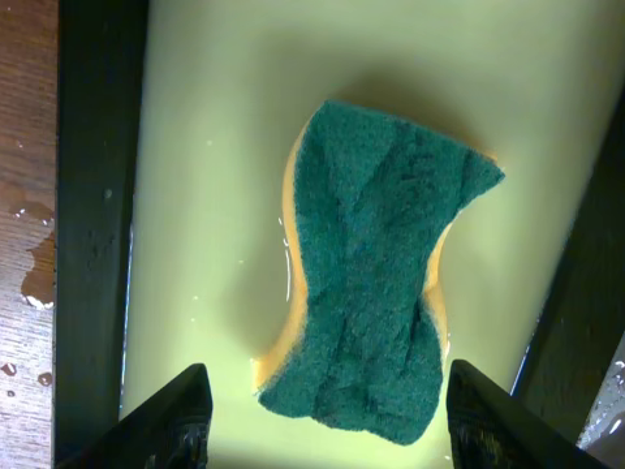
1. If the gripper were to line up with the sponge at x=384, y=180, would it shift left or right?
right
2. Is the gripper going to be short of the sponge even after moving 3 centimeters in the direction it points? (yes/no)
Yes
